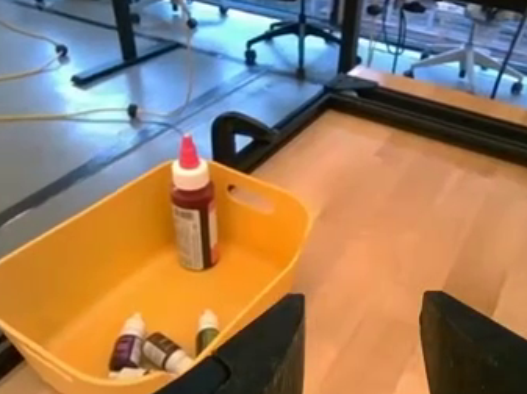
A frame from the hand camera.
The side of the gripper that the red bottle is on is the left.
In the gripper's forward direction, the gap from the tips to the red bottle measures 287 millimeters.
